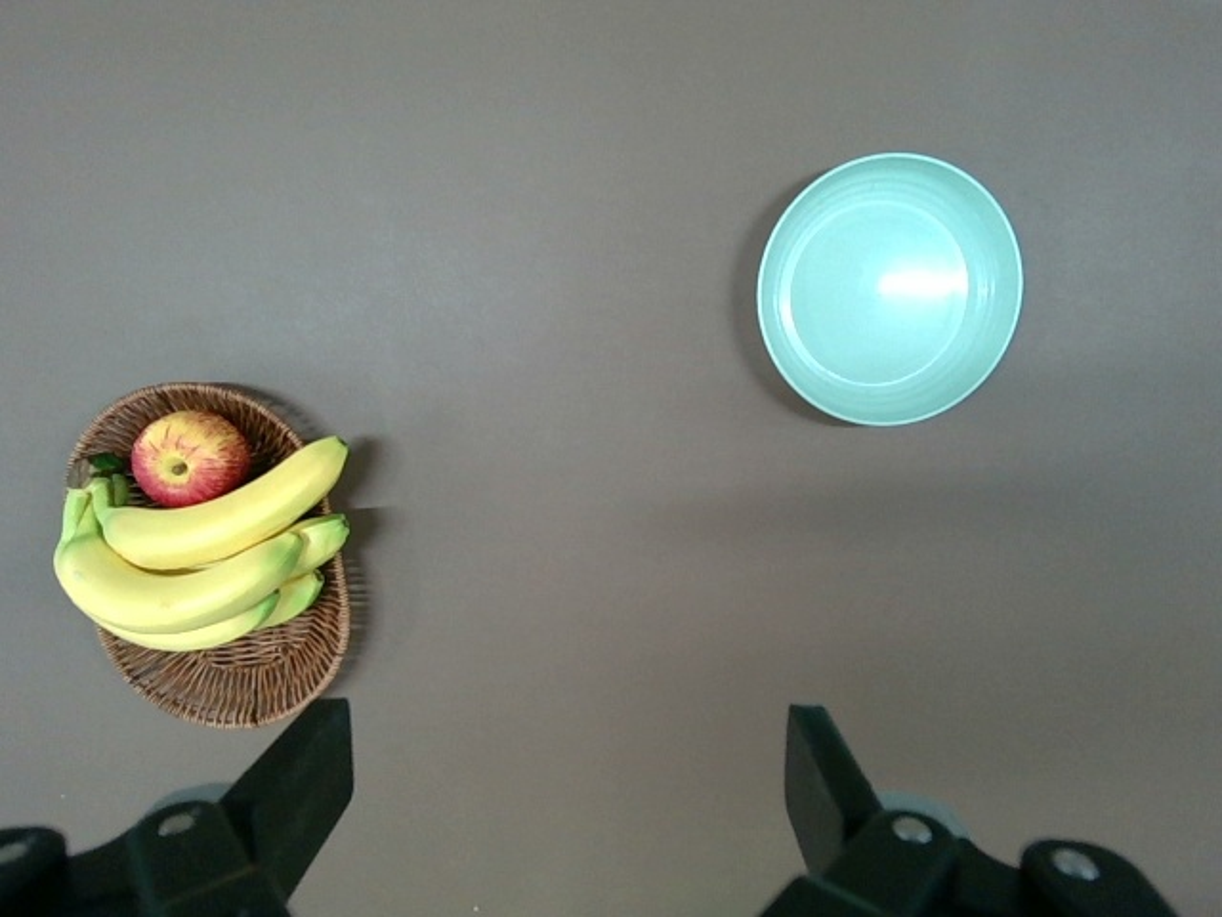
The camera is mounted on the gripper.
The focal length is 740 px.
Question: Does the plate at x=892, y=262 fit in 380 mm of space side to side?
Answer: Yes.

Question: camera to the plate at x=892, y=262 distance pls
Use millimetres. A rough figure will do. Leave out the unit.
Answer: 563

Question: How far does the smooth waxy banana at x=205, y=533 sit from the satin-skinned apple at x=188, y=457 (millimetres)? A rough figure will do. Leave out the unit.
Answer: 57

